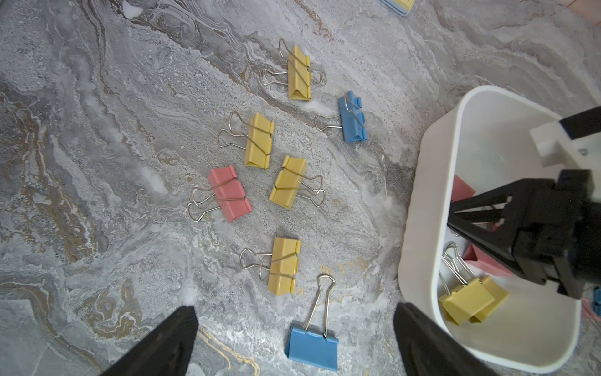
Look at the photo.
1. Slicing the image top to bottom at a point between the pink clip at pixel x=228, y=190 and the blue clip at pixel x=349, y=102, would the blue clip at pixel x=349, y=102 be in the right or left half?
right
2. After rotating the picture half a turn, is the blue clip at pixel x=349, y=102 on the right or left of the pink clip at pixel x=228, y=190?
left
